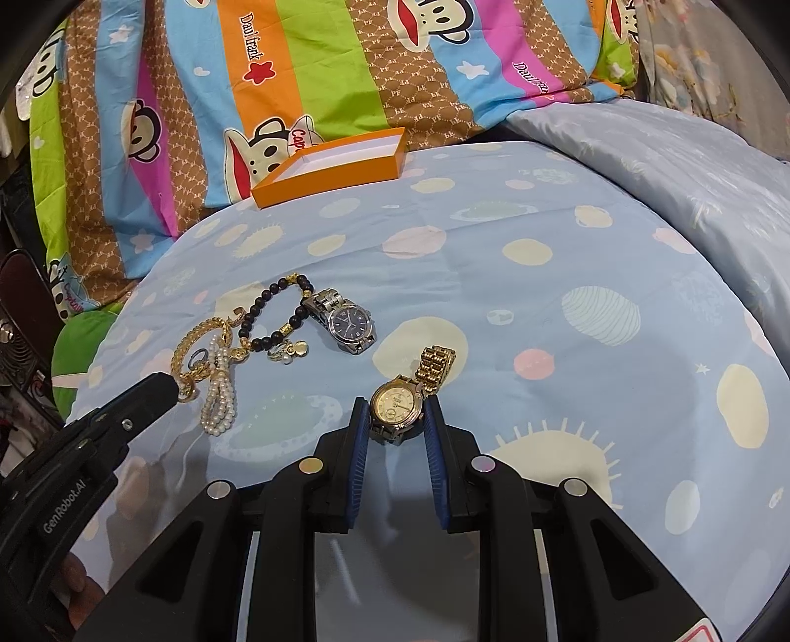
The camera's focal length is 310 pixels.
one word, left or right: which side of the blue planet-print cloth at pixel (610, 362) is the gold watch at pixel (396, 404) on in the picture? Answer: left
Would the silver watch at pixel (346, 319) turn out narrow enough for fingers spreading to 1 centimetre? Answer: No
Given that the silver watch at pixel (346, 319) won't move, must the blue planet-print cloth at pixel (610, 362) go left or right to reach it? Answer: left
